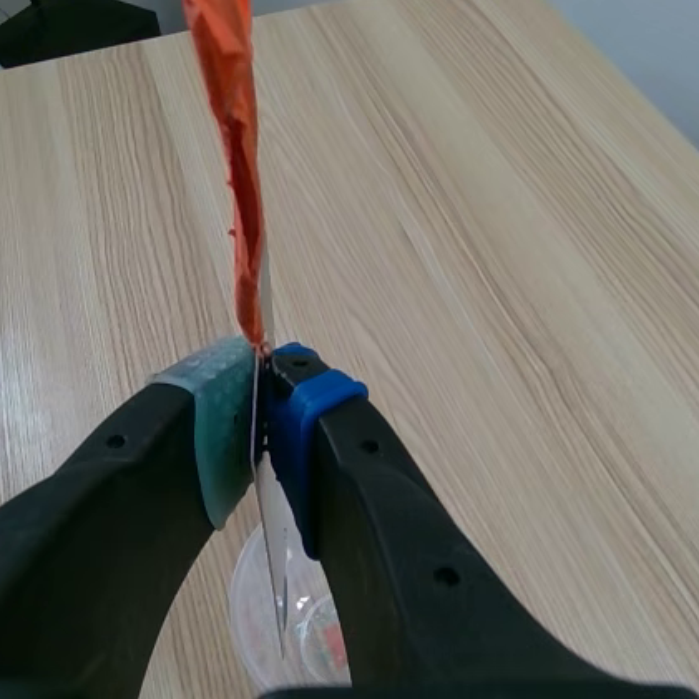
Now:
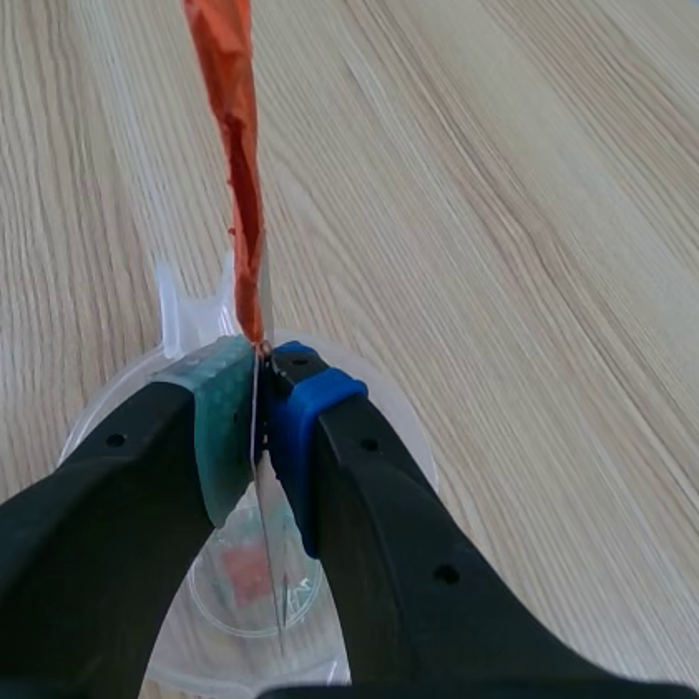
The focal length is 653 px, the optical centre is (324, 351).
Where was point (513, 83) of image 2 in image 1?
[538, 236]
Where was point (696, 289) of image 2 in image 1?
[688, 412]
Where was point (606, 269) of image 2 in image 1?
[613, 397]
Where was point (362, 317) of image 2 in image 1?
[420, 444]
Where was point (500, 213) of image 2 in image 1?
[527, 352]
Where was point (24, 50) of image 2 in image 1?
[155, 230]
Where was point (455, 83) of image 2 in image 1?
[490, 239]
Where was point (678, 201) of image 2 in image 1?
[674, 335]
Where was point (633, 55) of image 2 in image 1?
[639, 203]
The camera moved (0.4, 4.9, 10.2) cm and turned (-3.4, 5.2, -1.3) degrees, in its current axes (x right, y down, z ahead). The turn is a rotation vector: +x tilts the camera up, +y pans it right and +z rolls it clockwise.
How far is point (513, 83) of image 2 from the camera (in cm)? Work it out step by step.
In image 1: (538, 236)
Lens distortion: small
Corrected for the turn = (538, 236) rotated by (3.4, -5.2, 1.3) degrees = (479, 203)
Shift in y = 203 - 83 = 120 px
Pixels from centre = 203 - 351 = -148 px
Depth = (focal length * move down - pixels from centre * move ahead) / shift = (653 * 4.9 - (-148) * 10.2) / 120 = (3199.7 - (-1509.6)) / 120 = 4709.3 / 120 = 39.2 cm
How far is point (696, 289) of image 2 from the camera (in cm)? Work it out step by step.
In image 1: (688, 412)
Lens distortion: small
Corrected for the turn = (688, 412) rotated by (3.4, -5.2, 1.3) degrees = (612, 378)
Shift in y = 378 - 289 = 89 px
Pixels from centre = 378 - 351 = 27 px
Depth = (focal length * move down - pixels from centre * move ahead) / shift = (653 * 4.9 - 27 * 10.2) / 89 = (3199.7 - 275.4) / 89 = 2924.3 / 89 = 32.9 cm
